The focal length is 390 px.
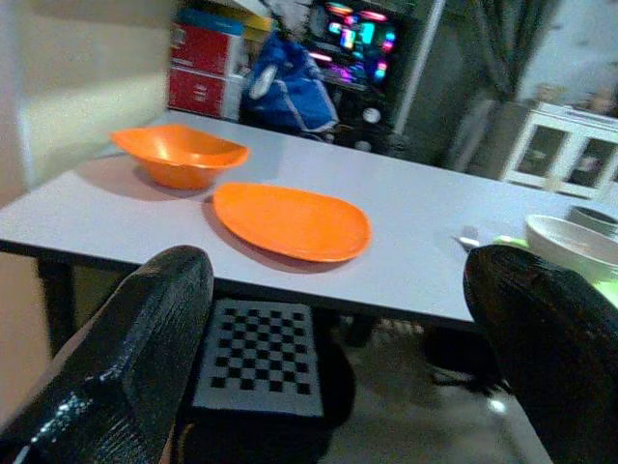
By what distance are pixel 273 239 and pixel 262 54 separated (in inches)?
30.52

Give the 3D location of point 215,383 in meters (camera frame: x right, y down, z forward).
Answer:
(-0.202, 0.339, 0.844)

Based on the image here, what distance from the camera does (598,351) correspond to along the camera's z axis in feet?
0.200

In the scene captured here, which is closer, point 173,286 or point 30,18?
point 173,286

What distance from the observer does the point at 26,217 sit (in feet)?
1.326

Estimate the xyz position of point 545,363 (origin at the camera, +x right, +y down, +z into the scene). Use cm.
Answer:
(4.4, 2.6, 7.2)

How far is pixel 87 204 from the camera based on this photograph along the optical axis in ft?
1.494

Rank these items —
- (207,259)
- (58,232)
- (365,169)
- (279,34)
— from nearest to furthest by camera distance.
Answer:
(207,259) → (58,232) → (365,169) → (279,34)

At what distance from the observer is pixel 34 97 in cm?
51.2

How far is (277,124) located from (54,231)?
0.789m

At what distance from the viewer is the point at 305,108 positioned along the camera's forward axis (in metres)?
1.101

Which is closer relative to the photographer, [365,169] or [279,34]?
[365,169]

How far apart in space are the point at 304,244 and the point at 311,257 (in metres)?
0.048

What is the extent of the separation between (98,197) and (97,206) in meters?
0.023

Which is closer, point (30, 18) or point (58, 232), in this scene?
point (58, 232)

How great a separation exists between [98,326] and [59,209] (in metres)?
0.444

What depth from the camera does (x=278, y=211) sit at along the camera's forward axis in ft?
1.812

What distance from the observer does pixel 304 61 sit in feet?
3.635

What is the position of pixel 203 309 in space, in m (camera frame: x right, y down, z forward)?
(-0.026, 0.020, 0.096)

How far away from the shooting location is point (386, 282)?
449 mm

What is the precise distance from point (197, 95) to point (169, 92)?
7.2 centimetres

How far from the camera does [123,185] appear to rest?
52.0 cm

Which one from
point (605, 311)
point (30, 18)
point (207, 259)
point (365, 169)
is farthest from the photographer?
point (365, 169)
